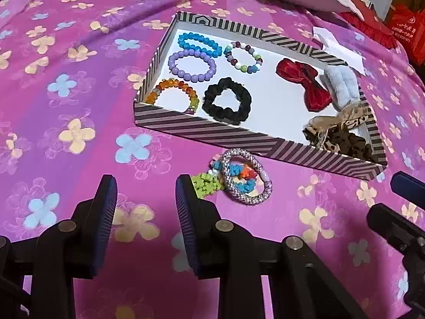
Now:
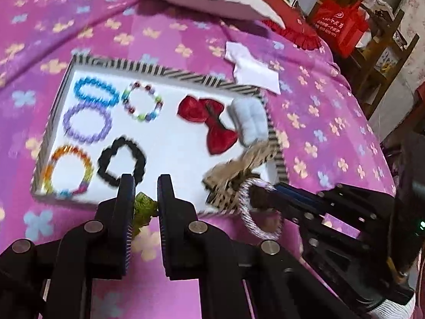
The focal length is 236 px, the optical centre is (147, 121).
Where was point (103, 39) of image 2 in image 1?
[201, 10]
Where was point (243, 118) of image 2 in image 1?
[336, 82]
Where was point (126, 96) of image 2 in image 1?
[228, 50]
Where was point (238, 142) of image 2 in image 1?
[332, 104]
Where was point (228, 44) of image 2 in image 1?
[315, 28]
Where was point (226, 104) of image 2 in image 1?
[319, 72]
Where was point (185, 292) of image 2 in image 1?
hidden
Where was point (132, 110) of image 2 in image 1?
[234, 61]
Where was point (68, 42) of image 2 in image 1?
[168, 9]
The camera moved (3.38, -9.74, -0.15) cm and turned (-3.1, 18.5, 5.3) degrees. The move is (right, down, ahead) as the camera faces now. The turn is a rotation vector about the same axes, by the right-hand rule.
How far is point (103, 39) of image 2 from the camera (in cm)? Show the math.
Match in image 1: (201, 10)
Lens distortion: too large to triangulate
Estimated depth ≈ 45.3 cm
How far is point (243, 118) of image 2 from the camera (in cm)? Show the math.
Match in image 1: (336, 82)
Lens distortion: too large to triangulate
Estimated depth ≈ 35.7 cm
